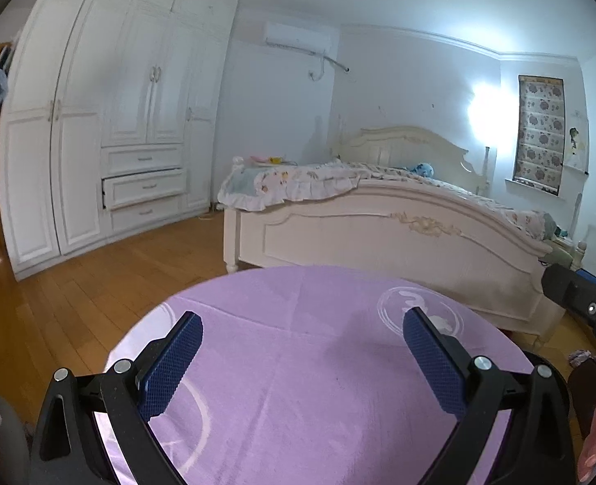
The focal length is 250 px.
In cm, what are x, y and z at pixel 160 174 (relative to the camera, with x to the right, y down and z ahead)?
(-120.6, -59.3, 192.2)

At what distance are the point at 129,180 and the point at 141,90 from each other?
0.750 metres

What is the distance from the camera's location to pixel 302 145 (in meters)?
2.947

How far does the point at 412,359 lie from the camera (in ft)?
0.901

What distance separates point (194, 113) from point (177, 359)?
8.466ft

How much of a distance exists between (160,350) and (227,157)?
2838 mm

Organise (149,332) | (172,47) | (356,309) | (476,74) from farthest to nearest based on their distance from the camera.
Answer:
(476,74) > (172,47) > (356,309) > (149,332)

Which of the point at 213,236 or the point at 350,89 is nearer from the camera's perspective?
the point at 213,236

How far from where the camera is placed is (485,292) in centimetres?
93.2

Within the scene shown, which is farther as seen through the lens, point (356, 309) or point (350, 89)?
point (350, 89)

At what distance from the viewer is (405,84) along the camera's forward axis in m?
2.438

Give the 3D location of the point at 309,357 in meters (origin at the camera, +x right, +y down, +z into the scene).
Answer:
(0.013, 0.132, 0.272)

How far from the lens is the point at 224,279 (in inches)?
15.67

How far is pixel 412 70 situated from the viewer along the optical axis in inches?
92.25

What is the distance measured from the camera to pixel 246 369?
9.45 inches

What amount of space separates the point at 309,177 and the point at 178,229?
60.27 inches

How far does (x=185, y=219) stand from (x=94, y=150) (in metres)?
1.192

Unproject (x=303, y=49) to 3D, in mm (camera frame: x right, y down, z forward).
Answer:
(58, -2316, 2396)

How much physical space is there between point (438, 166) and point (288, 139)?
5.985ft

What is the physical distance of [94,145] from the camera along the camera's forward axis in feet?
4.149

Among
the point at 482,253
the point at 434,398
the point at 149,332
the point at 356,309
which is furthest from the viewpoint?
the point at 482,253

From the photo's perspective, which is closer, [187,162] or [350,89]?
[187,162]

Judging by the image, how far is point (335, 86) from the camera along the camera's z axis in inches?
109.64
